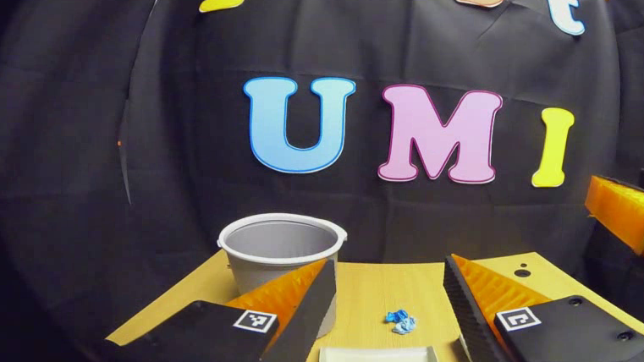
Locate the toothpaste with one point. I'd need a view that shows the toothpaste, and this one doesn't.
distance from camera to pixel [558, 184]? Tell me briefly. The camera is separated from pixel [558, 184] by 24.1 inches.
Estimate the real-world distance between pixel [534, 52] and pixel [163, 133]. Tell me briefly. The direct distance between pixel [534, 52] and pixel [163, 133] works out to 48.5 inches.
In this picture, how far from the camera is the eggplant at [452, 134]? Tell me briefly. I can't tell, because I don't see any eggplant.
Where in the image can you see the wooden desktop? [386, 291]
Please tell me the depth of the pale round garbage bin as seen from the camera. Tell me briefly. The camera is separated from the pale round garbage bin by 21.4 inches.
